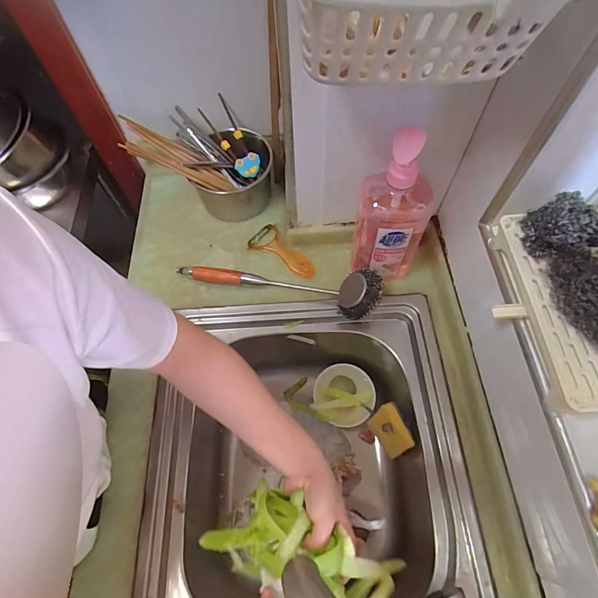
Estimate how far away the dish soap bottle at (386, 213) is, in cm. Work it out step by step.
Edge pixels: (408, 127), (384, 280)
Physical size across the view ≈ 21.5 cm
Size in the image = √((408 − 384)² + (280 − 127)²) = 155 px
Focal length ≈ 370 px
Distance from the camera = focal length × physical size / size in the image = 370 × 21.5 / 155 = 51.3 cm
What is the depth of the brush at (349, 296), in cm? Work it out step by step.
Edge pixels: (179, 274), (382, 277)
Physical size across the view ≈ 32.6 cm
Size in the image = √((382 − 179)² + (277 − 274)²) = 203 px
Distance from the camera = focal length × physical size / size in the image = 370 × 32.6 / 203 = 59.4 cm
